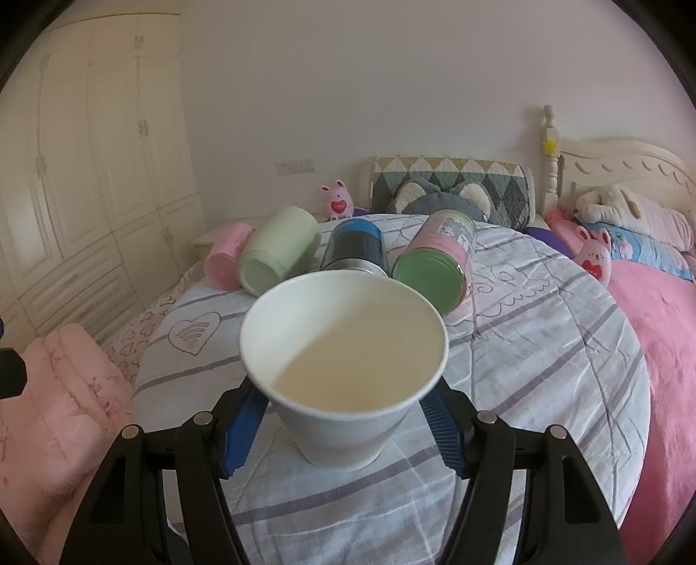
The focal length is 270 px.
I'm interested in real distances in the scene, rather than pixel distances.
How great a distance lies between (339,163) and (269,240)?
118.9 cm

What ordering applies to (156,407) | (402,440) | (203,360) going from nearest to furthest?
(402,440) < (156,407) < (203,360)

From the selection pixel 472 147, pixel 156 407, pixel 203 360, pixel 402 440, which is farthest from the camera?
pixel 472 147

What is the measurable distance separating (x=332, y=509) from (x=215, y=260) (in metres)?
0.28

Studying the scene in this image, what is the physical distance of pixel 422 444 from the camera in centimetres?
12.7

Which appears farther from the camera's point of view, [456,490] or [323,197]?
[323,197]

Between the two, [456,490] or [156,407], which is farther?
[156,407]

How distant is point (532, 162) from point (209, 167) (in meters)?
2.00

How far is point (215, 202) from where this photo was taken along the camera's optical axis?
1768mm

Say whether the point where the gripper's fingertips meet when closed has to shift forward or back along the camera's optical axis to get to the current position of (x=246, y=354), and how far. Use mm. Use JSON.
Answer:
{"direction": "back", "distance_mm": 44}

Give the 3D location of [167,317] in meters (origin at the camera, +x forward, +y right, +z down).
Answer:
(0.272, -0.209, 0.022)

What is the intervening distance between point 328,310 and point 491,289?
201 mm

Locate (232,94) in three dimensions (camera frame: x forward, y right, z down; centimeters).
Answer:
(123.7, -70.2, -129.5)

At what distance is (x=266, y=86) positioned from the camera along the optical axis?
3.769 feet

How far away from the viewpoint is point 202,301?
0.951 ft

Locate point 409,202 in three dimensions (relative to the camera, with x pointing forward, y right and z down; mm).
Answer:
(926, 249, -353)

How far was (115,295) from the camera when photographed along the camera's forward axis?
128.1 centimetres

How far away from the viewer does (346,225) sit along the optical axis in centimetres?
27.4

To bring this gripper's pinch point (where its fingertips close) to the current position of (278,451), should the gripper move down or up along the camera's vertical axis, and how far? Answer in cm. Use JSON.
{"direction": "down", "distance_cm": 5.1}

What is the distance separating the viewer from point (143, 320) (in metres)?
1.10

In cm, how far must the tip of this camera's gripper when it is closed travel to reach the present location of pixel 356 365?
1.2

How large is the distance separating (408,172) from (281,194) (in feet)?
2.74

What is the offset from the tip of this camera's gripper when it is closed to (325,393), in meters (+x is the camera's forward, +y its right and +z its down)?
(0.015, -0.011, 0.017)

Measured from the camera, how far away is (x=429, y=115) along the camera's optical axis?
95.9 centimetres

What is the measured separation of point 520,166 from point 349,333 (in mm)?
1197

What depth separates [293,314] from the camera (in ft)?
0.39

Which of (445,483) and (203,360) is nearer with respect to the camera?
(445,483)
